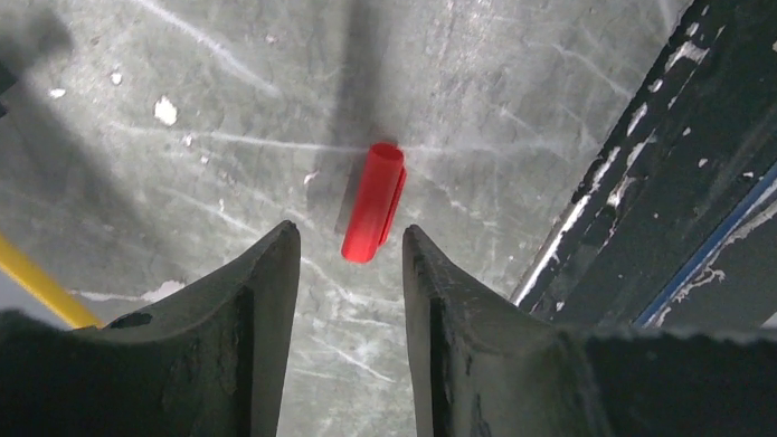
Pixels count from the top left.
* **width (the red marker cap @ (373, 201)) (cm):** 1.4
* **the red marker cap @ (373, 201) camera range (cm):** 15.0
* **point-to-point distance the red marker cap @ (373, 201)–the black rail @ (703, 124) (cm):** 10.7
* **sensor-to-black rail @ (703, 124) distance (cm):** 15.1
